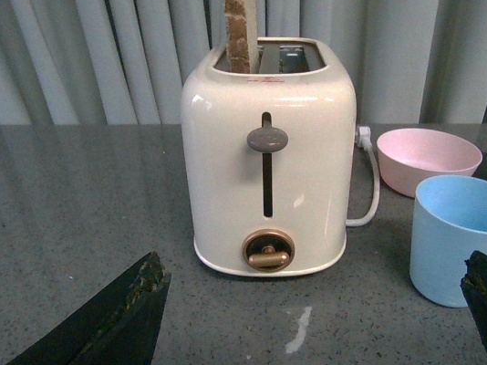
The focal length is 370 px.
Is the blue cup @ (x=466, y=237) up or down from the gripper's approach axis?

down

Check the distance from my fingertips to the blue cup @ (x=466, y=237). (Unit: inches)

~7.0 inches

